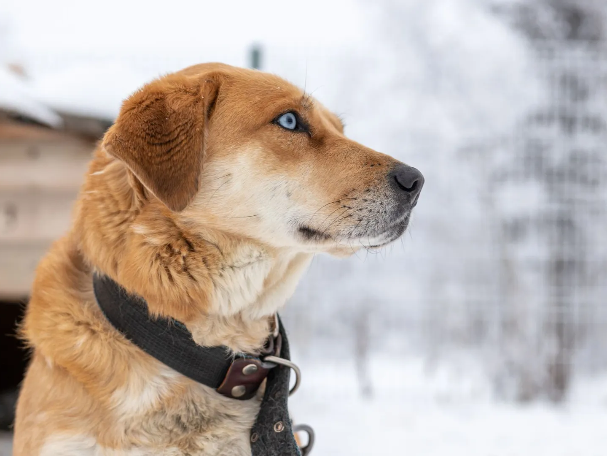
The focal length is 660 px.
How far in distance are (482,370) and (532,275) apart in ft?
2.99

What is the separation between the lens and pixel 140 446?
157 centimetres

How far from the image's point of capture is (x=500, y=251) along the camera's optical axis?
5.56 meters

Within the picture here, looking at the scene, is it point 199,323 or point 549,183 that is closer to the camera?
point 199,323

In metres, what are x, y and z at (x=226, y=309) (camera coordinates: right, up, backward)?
(-0.20, -0.21, -1.73)

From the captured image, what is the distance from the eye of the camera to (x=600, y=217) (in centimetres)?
551

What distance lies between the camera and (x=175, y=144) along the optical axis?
172cm

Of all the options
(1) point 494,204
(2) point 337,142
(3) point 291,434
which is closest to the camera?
(3) point 291,434

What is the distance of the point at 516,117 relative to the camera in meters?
5.87

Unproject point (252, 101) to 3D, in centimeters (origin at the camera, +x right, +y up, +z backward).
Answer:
(-15, 36, -188)

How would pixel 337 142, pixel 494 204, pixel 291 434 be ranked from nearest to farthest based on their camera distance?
pixel 291 434 → pixel 337 142 → pixel 494 204

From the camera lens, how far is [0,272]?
12.9ft

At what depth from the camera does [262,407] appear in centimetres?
167

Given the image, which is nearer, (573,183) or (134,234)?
(134,234)

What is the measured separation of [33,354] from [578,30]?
22.5 feet

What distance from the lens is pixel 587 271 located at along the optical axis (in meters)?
5.55

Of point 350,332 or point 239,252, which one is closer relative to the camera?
point 239,252

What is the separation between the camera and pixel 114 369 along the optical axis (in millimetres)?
1631

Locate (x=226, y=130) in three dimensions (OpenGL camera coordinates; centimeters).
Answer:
(-22, 28, -186)

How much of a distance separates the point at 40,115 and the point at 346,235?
248 centimetres

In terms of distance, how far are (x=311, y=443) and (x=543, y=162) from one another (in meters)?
4.34

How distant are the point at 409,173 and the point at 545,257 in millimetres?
4126

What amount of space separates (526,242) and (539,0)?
3.05 metres
